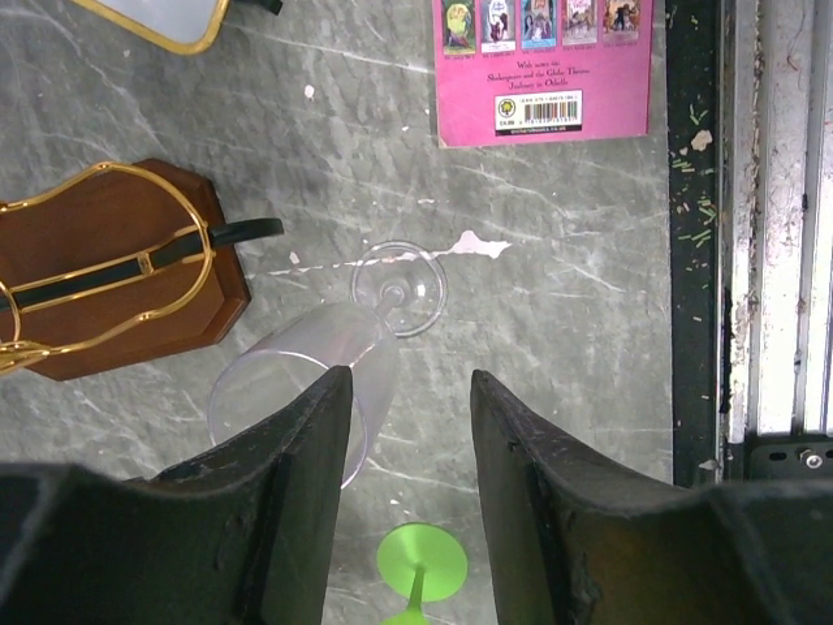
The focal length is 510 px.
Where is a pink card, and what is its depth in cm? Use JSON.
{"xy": [530, 70], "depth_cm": 30.8}
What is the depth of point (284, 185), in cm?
35.3
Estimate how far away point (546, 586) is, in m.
0.061
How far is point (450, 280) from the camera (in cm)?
35.4
